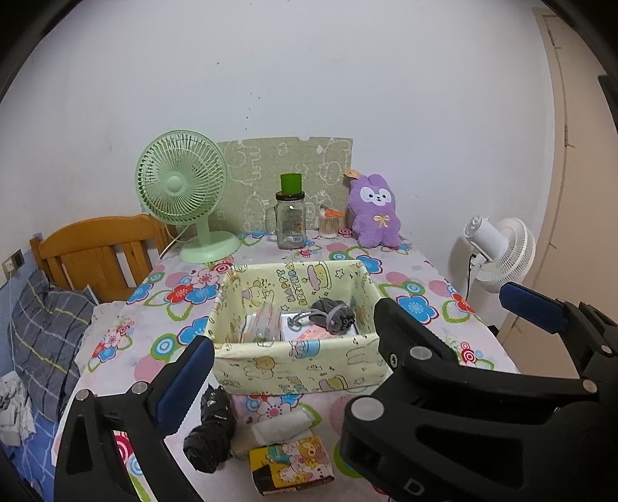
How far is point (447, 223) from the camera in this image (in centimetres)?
77.4

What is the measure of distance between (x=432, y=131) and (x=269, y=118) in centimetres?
51.0

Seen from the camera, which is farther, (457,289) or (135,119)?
(457,289)

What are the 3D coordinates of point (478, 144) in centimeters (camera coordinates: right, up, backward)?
(61.1, 46.1, -62.1)

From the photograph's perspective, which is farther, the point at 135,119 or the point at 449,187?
the point at 449,187

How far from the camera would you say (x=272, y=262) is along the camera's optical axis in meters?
0.553

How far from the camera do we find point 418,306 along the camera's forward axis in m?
0.404

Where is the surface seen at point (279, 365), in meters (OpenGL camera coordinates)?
(-0.031, -0.093, -0.217)

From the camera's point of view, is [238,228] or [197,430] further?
[238,228]

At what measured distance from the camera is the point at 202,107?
510mm

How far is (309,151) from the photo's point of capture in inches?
24.52

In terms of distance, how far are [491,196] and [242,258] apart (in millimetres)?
952

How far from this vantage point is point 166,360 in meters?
0.292

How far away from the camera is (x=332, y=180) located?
2.206 feet

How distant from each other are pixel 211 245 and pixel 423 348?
60.7 centimetres

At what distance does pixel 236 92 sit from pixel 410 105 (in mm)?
519

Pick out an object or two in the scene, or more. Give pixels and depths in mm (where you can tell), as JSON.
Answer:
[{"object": "cartoon tissue pack", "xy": [292, 465], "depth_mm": 164}, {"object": "glass mug jar", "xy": [291, 224]}, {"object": "green desk fan", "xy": [182, 193], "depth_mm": 421}, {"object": "white cloth roll", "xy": [282, 427], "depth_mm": 208}, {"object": "cotton-swab jar", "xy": [330, 224], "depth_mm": 651}, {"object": "wooden bed headboard", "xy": [101, 251]}]

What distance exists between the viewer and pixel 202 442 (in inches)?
6.13
